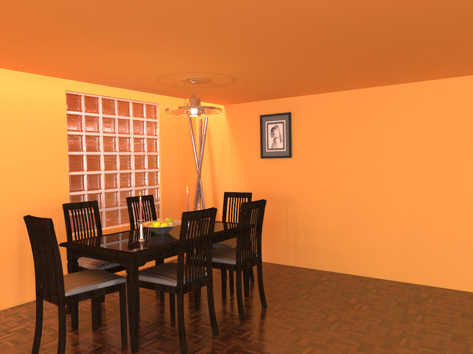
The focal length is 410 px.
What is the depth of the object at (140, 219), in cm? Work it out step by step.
Endpoints: (140, 196), (141, 242)
Physical span: about 30.1 cm
Apparent span = sqrt((141 - 140)^2 + (242 - 196)^2) = 46 px
Distance from the camera = focal length * physical span / apparent span = 410 * 30.1 / 46 = 268.3 cm
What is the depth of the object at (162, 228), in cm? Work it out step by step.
Endpoints: (143, 226), (180, 224)
Physical span: about 26.8 cm
Apparent span = sqrt((180 - 143)^2 + (226 - 224)^2) = 37 px
Distance from the camera = focal length * physical span / apparent span = 410 * 26.8 / 37 = 297.0 cm
